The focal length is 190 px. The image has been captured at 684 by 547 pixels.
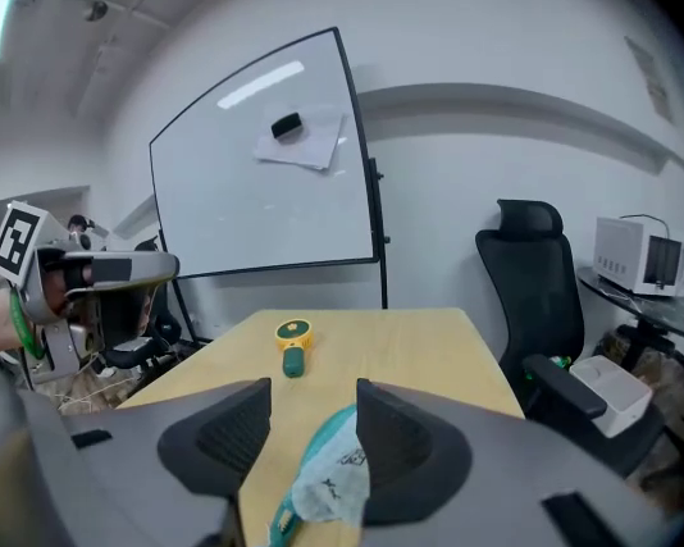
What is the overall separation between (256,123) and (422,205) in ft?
2.476

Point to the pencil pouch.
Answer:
(328, 477)

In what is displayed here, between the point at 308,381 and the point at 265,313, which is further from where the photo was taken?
the point at 265,313

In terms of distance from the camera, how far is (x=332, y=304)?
1043 mm

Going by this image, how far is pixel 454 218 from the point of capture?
0.809 metres

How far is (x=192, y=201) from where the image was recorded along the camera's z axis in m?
0.740

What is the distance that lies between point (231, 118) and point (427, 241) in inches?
39.14

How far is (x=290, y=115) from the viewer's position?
0.531m

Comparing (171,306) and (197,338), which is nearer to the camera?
(197,338)

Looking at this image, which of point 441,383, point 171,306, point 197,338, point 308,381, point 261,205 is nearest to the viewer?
point 441,383

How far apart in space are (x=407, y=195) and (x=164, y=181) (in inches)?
49.65

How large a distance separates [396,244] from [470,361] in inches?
27.20

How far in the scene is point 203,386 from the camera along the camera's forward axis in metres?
0.254

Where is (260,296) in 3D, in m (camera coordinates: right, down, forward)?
(-0.513, 0.144, 1.144)

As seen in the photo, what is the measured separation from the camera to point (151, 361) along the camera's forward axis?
3.041 feet

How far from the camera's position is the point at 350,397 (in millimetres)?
234

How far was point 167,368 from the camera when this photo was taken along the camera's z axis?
3.334ft

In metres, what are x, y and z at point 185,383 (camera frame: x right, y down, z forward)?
(-0.288, 0.205, 0.256)
